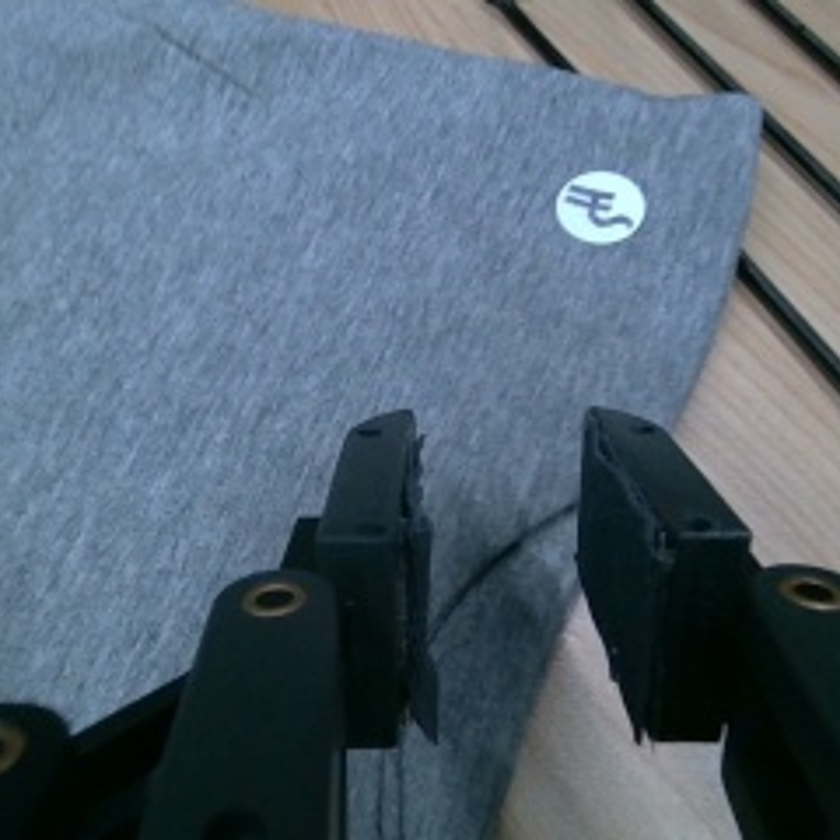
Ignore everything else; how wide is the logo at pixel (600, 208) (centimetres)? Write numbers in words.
Two centimetres.
